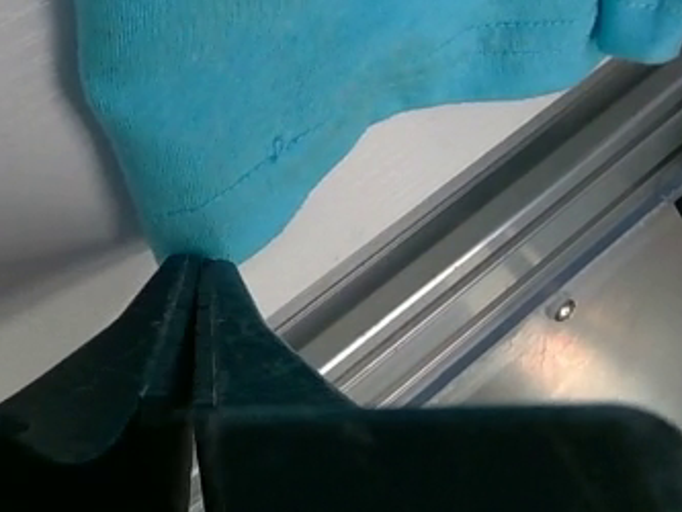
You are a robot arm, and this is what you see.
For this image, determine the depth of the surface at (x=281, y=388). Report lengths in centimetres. 8.7 cm
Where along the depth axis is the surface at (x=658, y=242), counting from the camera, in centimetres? 37.0 cm
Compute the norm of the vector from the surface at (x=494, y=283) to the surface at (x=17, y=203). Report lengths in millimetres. 191 mm
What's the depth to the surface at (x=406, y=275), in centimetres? 24.0 cm
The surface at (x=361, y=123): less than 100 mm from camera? no
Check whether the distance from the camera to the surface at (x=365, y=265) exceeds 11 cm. yes
